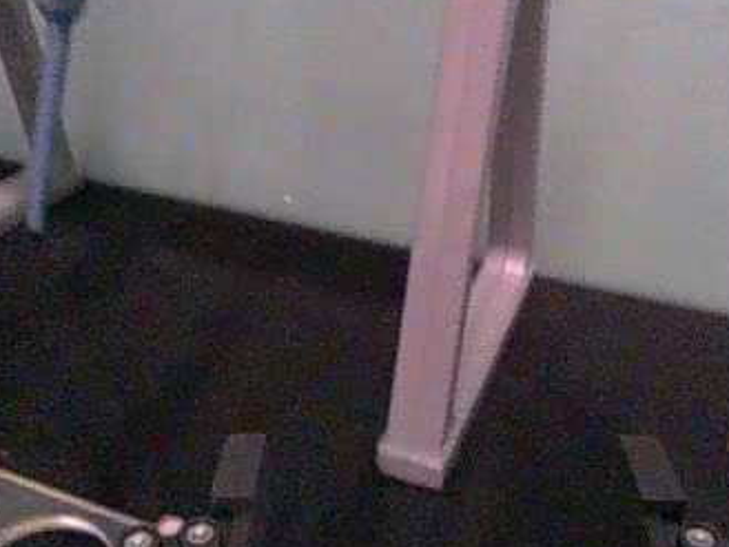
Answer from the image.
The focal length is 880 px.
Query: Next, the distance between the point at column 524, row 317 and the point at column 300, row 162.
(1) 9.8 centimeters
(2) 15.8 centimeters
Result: 2
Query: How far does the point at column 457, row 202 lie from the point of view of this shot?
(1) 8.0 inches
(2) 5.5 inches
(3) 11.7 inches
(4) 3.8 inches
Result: 3
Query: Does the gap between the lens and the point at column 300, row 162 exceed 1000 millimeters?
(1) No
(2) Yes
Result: 1
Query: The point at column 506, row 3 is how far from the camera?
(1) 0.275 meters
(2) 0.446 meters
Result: 1
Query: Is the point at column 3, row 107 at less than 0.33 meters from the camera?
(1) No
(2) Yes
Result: 1
